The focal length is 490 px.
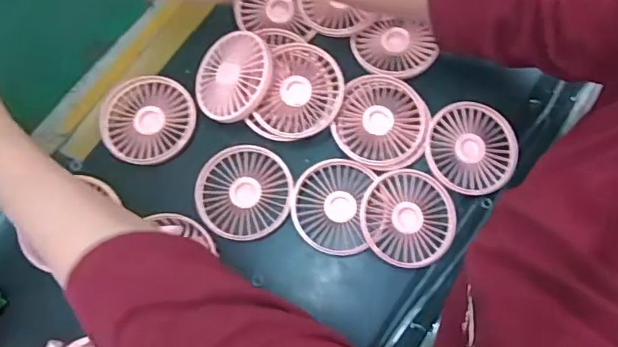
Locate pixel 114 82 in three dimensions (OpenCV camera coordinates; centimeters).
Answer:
(-18.9, -9.0, 51.1)

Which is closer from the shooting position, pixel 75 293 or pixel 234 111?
pixel 75 293

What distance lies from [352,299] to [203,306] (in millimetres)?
190

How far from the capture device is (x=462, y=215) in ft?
1.469

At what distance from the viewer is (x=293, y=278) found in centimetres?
45.1

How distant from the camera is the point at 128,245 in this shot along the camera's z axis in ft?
1.032

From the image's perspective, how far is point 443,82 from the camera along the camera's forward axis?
0.478 m

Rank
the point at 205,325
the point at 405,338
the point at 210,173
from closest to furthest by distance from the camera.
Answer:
1. the point at 205,325
2. the point at 405,338
3. the point at 210,173

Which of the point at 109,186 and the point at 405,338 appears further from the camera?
the point at 109,186

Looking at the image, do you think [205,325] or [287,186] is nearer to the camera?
[205,325]

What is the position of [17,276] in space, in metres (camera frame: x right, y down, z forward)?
(-0.257, 0.093, 0.470)

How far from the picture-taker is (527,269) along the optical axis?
257 mm

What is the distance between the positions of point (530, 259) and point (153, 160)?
1.138 feet

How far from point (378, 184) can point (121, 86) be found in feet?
0.889

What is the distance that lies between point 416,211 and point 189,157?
0.726 ft

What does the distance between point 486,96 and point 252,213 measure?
0.830ft

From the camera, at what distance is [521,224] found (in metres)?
0.305

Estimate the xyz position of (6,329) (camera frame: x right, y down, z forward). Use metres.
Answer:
(-0.260, 0.136, 0.456)

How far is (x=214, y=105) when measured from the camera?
47.6 centimetres

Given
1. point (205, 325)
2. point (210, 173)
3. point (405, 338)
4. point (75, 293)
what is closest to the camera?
point (205, 325)

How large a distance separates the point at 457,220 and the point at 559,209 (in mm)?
171

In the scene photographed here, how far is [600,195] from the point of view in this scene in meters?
0.252

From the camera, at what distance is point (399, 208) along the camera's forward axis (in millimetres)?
444
